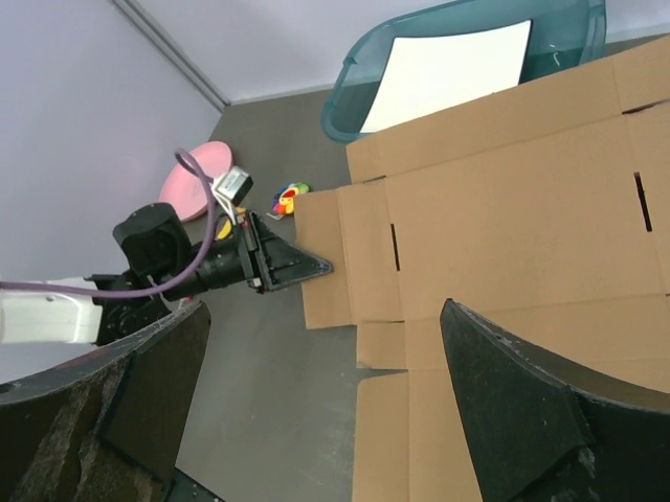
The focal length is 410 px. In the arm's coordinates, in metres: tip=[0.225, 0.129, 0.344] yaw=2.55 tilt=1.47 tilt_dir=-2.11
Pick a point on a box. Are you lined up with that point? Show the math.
Box: pixel (515, 203)
Where the gripper would land if lowered straight down: (495, 442)
Gap right in the picture: about 0.079 m
Gap up in the picture: about 0.228 m
Picture right, in the arm's axes = (cos(yaw), sin(yaw)) = (cos(2.55), sin(2.55)) = (-0.830, 0.558)
Picture up, in the arm's axes = (-sin(yaw), cos(yaw)) = (-0.558, -0.830)
Move = gap right * picture right + gap up * picture up = 0.079 * (-0.830, 0.558) + 0.228 * (-0.558, -0.830) = (-0.193, -0.145) m
Target = tip + move = (0.225, 0.129) + (-0.193, -0.145) = (0.032, -0.016) m
Length of the move = sqrt((-0.193)^2 + (-0.145)^2) = 0.241 m
Lined up (within 0.02 m)? 0.241 >= 0.02, so no
